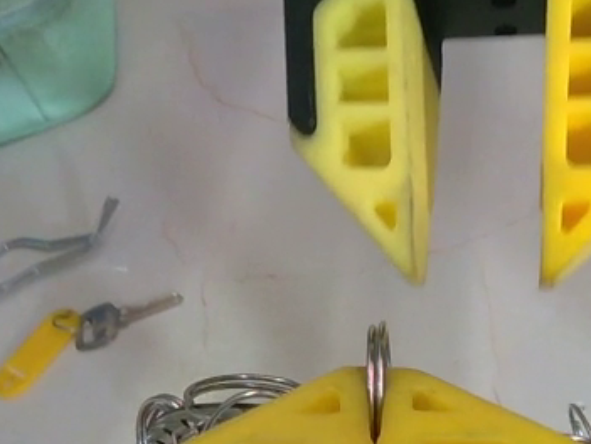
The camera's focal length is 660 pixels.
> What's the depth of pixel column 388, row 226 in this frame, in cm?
13.2 cm
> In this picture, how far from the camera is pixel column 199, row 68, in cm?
49.1 cm
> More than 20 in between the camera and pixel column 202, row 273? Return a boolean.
false
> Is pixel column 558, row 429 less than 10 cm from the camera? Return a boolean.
false
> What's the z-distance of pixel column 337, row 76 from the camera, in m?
0.132 m
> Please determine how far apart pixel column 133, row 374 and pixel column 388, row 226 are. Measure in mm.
216 mm
